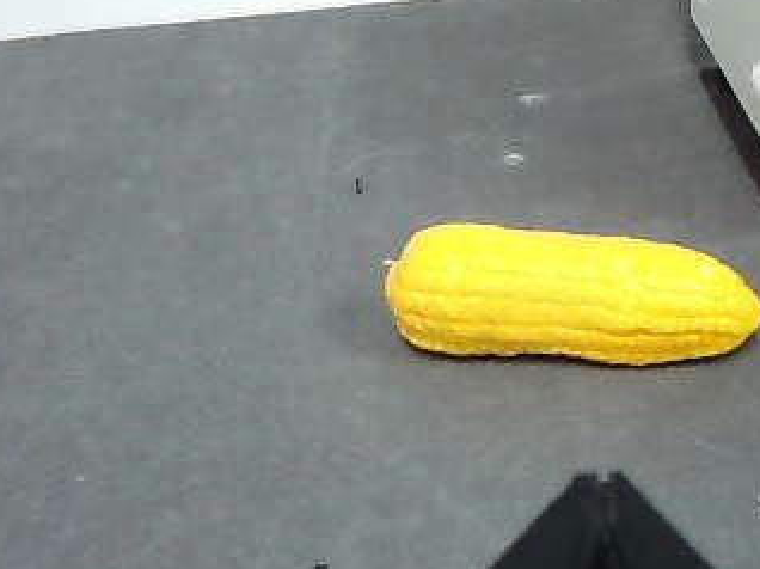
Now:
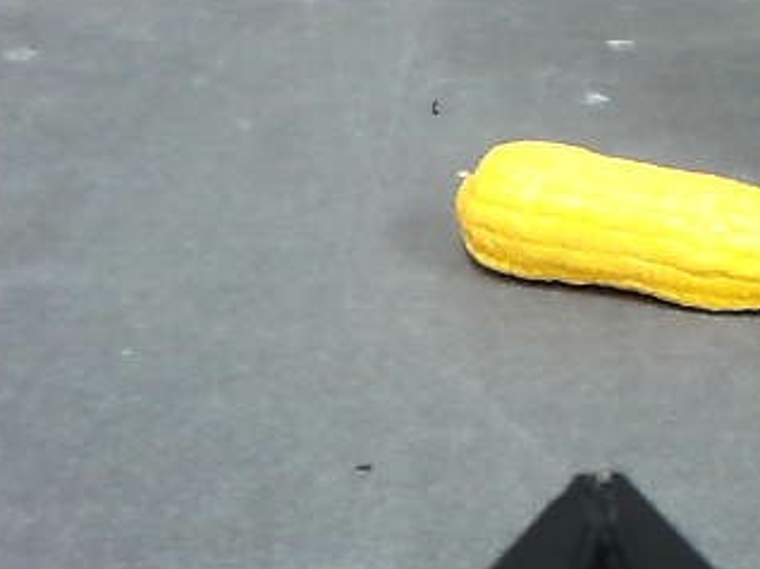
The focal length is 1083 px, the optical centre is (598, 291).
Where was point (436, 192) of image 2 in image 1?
[366, 276]
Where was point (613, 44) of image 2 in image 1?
[524, 99]
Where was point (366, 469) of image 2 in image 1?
[323, 568]
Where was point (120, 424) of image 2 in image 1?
[82, 552]
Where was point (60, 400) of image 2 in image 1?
[22, 535]
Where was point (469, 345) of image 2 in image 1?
[411, 429]
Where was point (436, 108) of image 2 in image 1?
[359, 187]
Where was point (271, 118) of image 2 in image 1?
[199, 216]
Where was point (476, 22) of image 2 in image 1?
[391, 91]
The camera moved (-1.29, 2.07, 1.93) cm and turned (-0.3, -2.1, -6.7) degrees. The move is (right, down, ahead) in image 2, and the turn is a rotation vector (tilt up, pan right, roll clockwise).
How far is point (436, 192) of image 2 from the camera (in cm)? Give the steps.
Same point in image 1: (366, 276)
Lens distortion: small
Without the rotation = (366, 276) rotated by (0.3, 2.1, 6.7) degrees = (411, 246)
Parallax in y = 246 - 192 = 54 px
Pixels from centre = 246 - 291 = -45 px
Depth = (focal length × move down - pixels from centre × move ahead) / parallax = (1083 × 2.07 - (-45) × 1.93) / 54 = (2241.81 - (-86.85)) / 54 = 2328.66 / 54 = 43.1 cm
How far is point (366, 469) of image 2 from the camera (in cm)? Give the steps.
Same point in image 1: (323, 568)
Lens distortion: small
Without the rotation = (323, 568) rotated by (0.3, 2.1, 6.7) degrees = (335, 528)
Parallax in y = 528 - 469 = 59 px
Pixels from centre = 528 - 291 = 237 px
Depth = (focal length × move down - pixels from centre × move ahead) / parallax = (1083 × 2.07 - 237 × 1.93) / 59 = (2241.81 - 457.41) / 59 = 1784.4 / 59 = 30.2 cm
